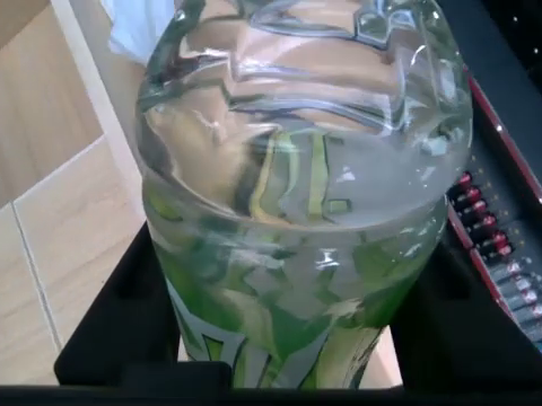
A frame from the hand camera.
Point (x=47, y=287) has a depth from the camera of 291 millimetres.
Of the two, point (x=81, y=263) and point (x=19, y=28), the farther is point (x=19, y=28).
Seen from the camera, point (x=16, y=218) lies at a depth of 305 millimetres.
